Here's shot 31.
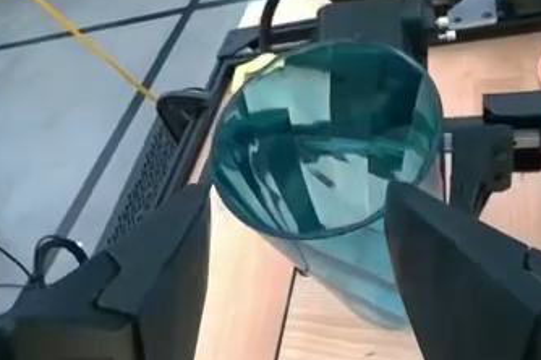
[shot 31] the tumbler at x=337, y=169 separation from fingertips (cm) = 14.9
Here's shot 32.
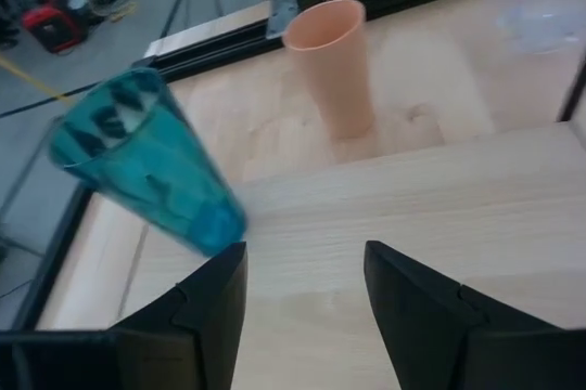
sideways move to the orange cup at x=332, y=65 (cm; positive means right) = 4.2
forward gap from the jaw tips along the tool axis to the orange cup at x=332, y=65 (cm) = 25.3
